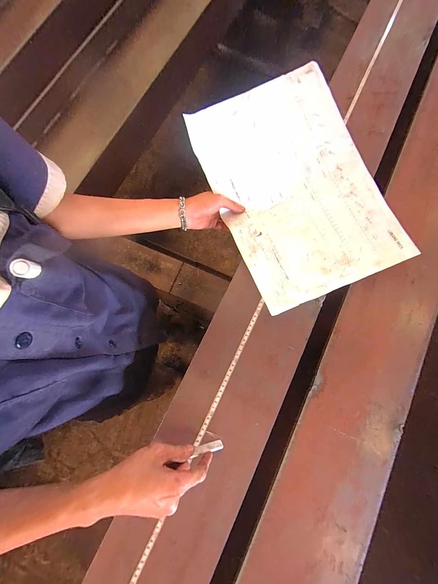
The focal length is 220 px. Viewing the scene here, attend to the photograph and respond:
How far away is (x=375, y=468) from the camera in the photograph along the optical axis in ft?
1.278

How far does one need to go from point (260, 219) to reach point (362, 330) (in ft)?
0.968

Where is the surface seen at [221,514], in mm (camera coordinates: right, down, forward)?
(5, 373, 376)

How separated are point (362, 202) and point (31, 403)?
1.864ft

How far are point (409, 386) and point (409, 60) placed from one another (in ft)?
2.461

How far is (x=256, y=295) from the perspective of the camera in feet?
1.416

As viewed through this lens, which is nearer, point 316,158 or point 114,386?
point 114,386

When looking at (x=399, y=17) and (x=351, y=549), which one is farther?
(x=399, y=17)

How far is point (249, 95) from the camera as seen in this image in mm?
433

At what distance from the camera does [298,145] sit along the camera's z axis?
0.453m

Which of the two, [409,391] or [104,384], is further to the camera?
[409,391]

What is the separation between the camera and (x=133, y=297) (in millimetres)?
448

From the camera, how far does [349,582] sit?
1.171 feet

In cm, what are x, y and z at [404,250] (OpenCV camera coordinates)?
(33.0, -7.3, 39.9)

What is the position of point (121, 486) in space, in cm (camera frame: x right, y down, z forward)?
(-11.7, 23.3, 26.8)

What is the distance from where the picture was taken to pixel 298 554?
0.368 metres

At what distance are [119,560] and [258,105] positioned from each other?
2.743ft

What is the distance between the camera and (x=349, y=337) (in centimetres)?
43.8

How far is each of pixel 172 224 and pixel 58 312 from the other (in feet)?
0.851

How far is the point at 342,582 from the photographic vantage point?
1.174 ft

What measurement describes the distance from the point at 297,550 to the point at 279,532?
0.123ft
